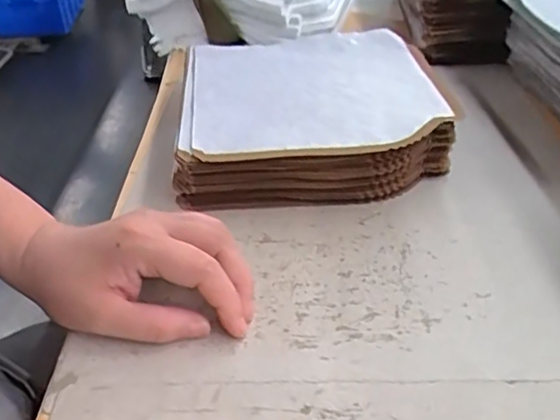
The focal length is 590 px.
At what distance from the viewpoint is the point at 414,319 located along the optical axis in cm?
35.5

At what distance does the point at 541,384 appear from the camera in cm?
31.7

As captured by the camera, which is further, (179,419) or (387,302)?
(387,302)

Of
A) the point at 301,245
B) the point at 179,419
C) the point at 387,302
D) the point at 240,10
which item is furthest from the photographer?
the point at 240,10

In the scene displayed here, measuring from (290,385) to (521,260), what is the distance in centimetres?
19.0

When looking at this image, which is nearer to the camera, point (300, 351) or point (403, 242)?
point (300, 351)

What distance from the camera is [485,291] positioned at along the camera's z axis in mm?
374

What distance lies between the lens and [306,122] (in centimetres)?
46.4

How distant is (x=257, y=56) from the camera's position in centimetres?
60.3

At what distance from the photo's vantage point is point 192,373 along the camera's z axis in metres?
0.32

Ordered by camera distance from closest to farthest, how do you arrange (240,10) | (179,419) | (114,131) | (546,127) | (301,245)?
(179,419) < (301,245) < (546,127) < (240,10) < (114,131)

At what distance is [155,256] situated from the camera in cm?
32.7

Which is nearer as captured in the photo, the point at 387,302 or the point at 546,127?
the point at 387,302

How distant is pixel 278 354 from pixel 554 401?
0.15 m

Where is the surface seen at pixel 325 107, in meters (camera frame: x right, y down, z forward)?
(0.038, -0.086, 0.498)

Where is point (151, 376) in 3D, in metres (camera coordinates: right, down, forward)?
(-0.069, 0.089, 0.319)

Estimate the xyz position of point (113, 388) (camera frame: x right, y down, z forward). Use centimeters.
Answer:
(-8.8, 9.4, 31.3)

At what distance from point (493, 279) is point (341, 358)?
0.396 feet

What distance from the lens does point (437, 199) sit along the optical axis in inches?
18.01

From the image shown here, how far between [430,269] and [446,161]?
0.421ft

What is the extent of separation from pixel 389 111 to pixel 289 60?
144mm

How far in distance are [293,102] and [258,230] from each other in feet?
0.43

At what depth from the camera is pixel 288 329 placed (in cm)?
35.0
